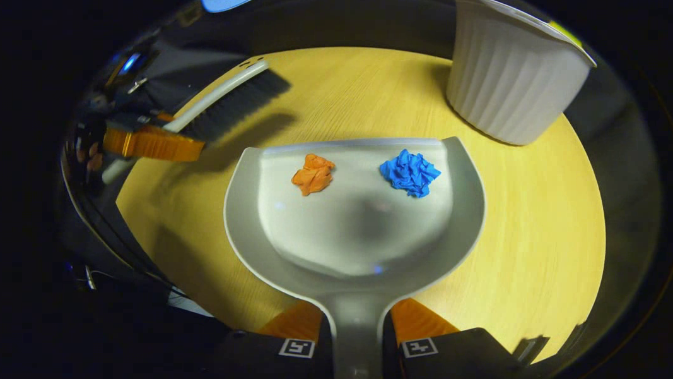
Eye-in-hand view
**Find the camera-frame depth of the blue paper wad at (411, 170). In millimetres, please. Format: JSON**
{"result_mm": 163}

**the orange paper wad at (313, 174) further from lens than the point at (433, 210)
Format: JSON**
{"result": true}

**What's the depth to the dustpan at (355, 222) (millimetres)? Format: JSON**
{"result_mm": 166}

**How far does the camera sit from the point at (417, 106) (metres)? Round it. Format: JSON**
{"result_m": 0.26}

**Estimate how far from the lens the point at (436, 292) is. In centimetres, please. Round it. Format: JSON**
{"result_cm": 14}

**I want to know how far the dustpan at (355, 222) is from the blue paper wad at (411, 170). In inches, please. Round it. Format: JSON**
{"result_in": 3}

